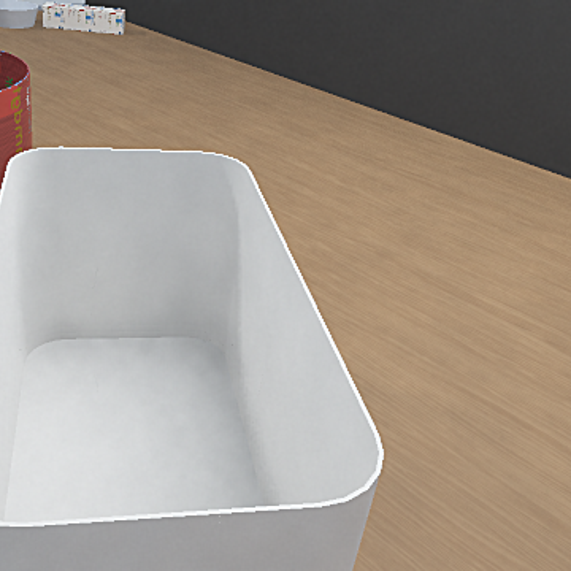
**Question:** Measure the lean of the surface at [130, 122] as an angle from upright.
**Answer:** 90°

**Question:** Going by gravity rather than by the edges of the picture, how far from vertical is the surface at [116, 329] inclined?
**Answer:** 1°

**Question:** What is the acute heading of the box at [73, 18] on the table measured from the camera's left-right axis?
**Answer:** 5°

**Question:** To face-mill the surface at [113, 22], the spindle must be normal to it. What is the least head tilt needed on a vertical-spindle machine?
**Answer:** 89°

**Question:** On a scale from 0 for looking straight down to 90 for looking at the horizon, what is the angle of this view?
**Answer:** 60°

